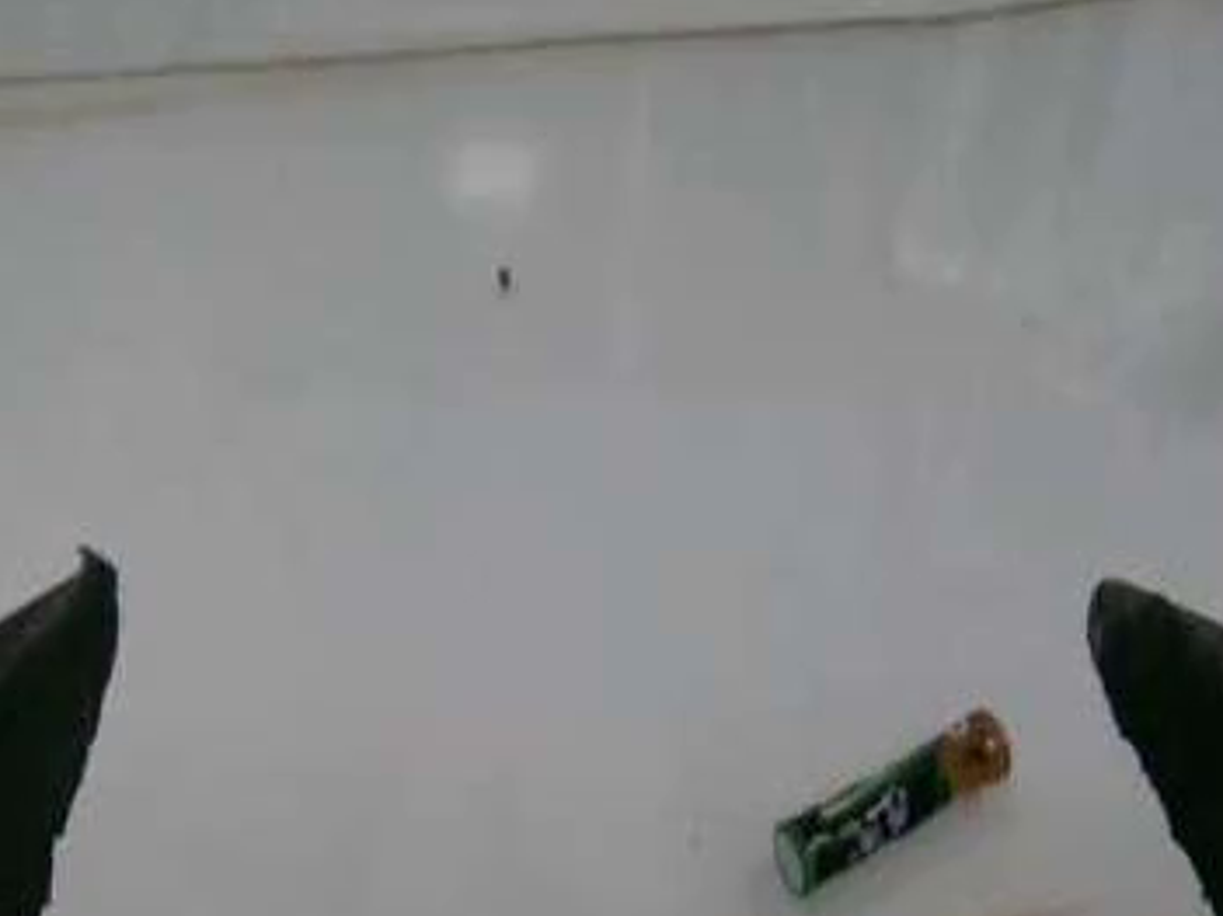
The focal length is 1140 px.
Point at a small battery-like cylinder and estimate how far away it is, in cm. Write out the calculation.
Pixel: (827, 837)
Endpoints: (780, 867), (1005, 733)
Span in pixels = √((1005 - 780)² + (867 - 733)²) = 262 px
Real span ≈ 4.4 cm
Depth = focal length · real span / span in pixels = 1140 · 4.4 / 262 = 19.1 cm
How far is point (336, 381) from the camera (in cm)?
28.8
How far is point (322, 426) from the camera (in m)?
0.278
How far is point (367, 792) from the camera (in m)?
0.210
